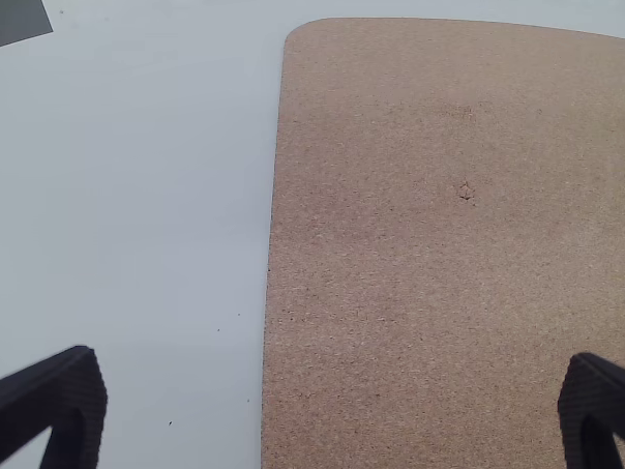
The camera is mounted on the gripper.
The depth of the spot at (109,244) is 13.6 inches.
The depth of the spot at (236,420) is 11.2 inches.
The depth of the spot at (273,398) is 11.3 inches.
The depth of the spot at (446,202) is 13.6 inches.
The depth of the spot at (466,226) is 13.2 inches.
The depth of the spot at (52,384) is 3.1 inches.
